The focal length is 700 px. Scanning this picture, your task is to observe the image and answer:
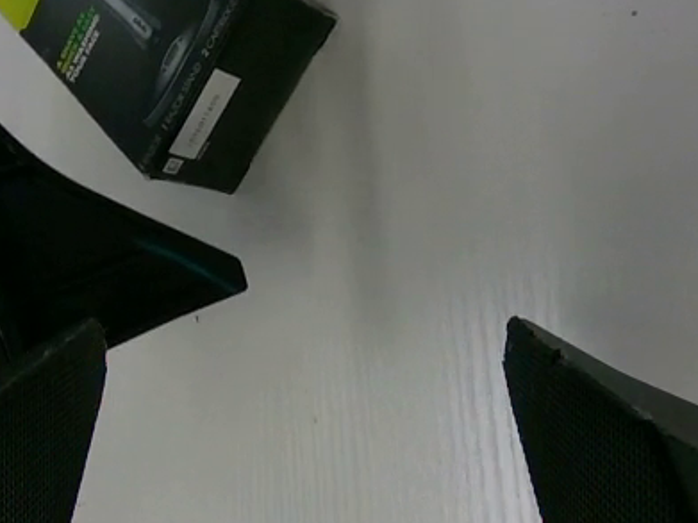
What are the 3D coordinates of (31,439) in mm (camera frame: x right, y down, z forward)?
(-51, 28, 109)

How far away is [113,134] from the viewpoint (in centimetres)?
29.8

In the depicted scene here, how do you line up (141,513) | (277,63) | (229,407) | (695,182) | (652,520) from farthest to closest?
(141,513) > (229,407) > (277,63) > (695,182) > (652,520)

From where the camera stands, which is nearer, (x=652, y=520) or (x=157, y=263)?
(x=652, y=520)

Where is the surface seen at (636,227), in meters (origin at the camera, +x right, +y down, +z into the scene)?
(0.093, -0.011, 0.230)

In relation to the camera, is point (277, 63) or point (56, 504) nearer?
point (56, 504)

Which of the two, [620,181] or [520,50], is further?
[520,50]

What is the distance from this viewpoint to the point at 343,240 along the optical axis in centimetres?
29.3

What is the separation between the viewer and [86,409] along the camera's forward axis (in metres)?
0.14

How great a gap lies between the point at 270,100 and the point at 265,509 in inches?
7.06

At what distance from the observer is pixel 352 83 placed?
0.29m

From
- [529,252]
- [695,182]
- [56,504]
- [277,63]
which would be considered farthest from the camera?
[277,63]

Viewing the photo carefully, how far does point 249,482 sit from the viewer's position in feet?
1.03

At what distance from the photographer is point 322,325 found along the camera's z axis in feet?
0.97

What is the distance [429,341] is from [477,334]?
2.0 centimetres

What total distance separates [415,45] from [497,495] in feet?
0.57

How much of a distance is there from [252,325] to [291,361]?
2.7 centimetres

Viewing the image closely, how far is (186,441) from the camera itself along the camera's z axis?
0.34 m

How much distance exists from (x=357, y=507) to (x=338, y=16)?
0.21m

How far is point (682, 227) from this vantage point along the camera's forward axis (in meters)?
0.22

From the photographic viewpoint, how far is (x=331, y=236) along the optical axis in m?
0.30

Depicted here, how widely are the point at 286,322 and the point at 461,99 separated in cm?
12.0

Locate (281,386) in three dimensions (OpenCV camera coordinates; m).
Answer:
(-0.030, 0.055, 0.306)
